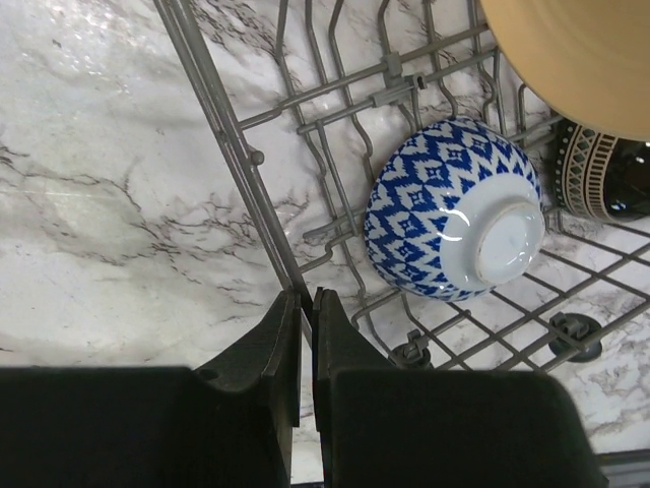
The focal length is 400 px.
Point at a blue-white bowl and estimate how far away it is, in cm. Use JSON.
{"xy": [454, 223], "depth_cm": 20.0}
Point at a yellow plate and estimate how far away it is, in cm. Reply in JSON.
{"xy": [579, 51], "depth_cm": 16.8}
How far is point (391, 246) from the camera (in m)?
0.221
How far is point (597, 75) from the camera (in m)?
0.165
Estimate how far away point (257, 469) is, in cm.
6.5
